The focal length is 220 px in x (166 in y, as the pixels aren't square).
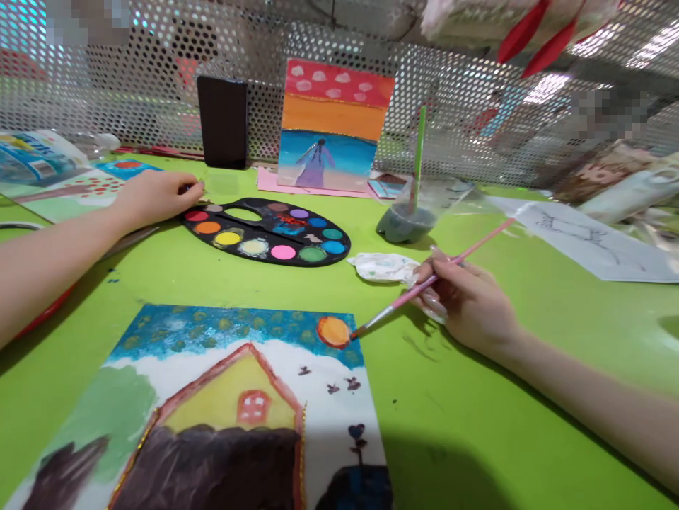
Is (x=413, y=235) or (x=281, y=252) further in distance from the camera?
(x=413, y=235)

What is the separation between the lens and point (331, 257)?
0.863 feet

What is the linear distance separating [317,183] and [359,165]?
0.283 feet

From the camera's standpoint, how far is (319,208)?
0.348 m

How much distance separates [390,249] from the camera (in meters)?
0.313

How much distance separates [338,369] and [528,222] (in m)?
0.533

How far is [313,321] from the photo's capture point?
0.192m

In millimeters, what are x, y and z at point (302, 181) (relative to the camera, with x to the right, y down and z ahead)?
(-67, -176, 392)

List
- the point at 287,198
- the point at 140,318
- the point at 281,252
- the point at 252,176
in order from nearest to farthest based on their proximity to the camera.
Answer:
the point at 140,318
the point at 281,252
the point at 287,198
the point at 252,176

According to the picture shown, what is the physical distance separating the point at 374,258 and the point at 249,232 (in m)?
0.154

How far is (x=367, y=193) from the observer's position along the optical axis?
43.4 centimetres

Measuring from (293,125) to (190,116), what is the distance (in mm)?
201

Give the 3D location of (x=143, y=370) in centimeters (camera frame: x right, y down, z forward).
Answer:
(-12.7, 10.1, 12.6)

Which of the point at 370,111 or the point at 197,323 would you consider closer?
the point at 197,323

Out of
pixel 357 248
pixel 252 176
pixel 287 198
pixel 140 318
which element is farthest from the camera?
pixel 252 176

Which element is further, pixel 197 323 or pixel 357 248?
pixel 357 248

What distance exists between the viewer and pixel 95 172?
0.267 m

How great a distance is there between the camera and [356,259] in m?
0.266

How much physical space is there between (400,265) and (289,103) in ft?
1.180

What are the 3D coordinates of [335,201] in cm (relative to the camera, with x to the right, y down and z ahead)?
(-0.8, -12.0, 38.1)

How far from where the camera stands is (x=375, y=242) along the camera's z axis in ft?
1.058

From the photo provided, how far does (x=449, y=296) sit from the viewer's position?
22.6 cm

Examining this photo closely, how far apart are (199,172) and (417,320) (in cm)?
44.6
